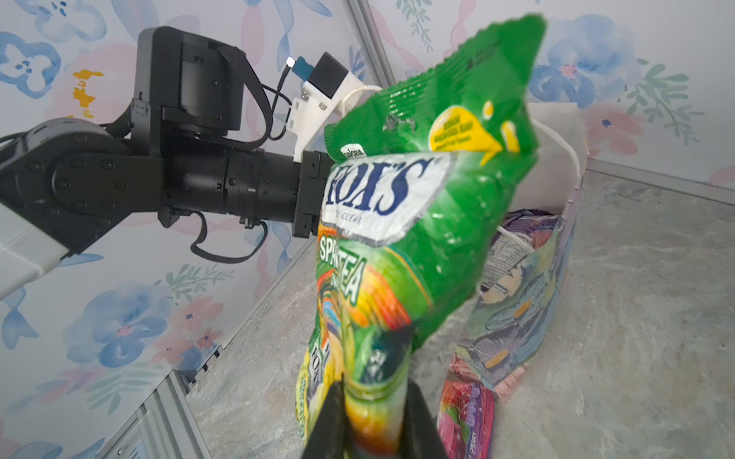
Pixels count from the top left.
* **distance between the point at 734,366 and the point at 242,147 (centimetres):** 54
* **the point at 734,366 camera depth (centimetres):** 33
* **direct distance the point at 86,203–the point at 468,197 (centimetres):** 23
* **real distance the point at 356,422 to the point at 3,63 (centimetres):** 54
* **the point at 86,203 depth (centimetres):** 20
